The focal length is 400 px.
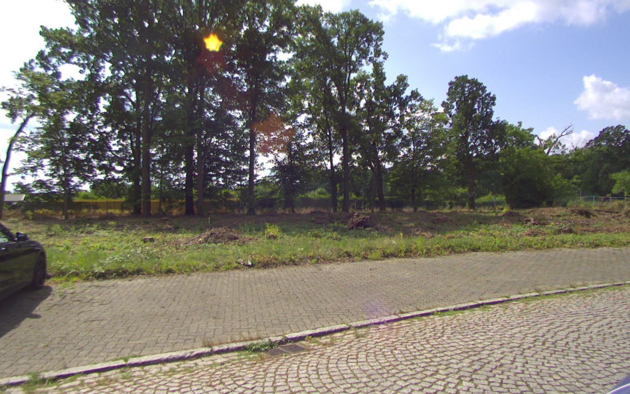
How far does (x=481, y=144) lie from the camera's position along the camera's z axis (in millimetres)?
69831

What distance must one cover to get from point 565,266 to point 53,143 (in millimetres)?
37044

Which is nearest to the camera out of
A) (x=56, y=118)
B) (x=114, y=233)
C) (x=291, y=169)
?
(x=114, y=233)

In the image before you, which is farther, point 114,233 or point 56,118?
point 56,118

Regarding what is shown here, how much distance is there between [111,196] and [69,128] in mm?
18996

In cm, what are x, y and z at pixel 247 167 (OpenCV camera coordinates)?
(-709, -296, 4212)

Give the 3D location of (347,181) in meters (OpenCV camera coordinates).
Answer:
(3.88, -1.75, 49.85)

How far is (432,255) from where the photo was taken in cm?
1214

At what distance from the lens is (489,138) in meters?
68.0

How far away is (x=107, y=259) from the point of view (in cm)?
857

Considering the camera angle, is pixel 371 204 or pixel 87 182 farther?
pixel 371 204

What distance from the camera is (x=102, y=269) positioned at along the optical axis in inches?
328

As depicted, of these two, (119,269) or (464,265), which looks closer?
(119,269)

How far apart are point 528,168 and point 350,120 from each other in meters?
34.1

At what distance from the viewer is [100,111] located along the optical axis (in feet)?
130

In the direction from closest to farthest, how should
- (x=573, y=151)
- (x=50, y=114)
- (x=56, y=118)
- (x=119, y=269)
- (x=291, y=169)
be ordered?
(x=119, y=269), (x=50, y=114), (x=56, y=118), (x=291, y=169), (x=573, y=151)

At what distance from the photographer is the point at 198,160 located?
3776cm

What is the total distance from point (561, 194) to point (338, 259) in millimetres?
62972

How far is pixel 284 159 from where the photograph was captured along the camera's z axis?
4464 centimetres

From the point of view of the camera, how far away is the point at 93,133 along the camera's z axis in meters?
40.2

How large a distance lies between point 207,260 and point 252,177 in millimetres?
32312

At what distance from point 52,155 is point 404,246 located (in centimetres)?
3344

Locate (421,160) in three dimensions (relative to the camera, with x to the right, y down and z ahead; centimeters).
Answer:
(1383, -463, 5370)
